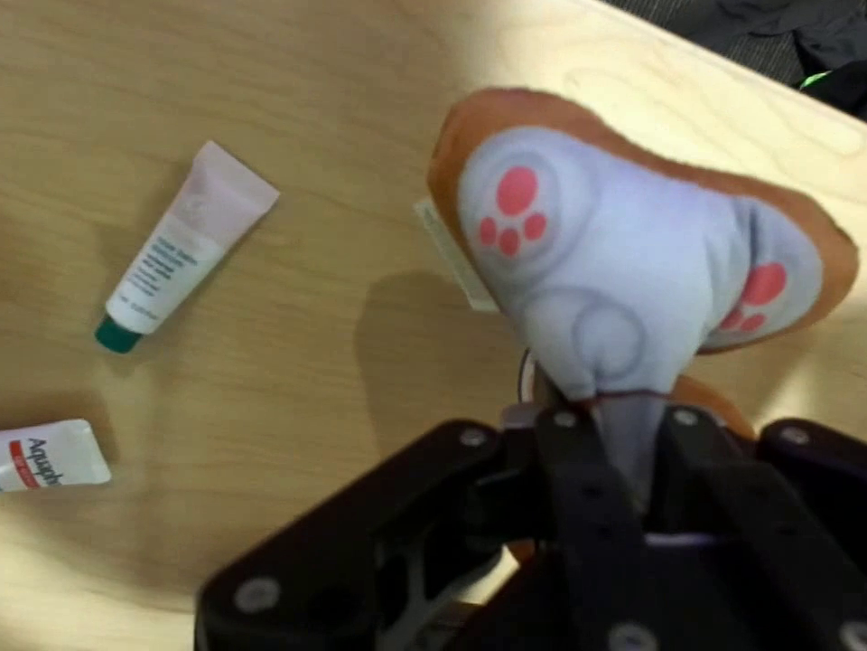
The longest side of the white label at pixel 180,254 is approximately 3.6 cm.
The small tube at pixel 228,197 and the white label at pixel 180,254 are 2.2 cm apart.
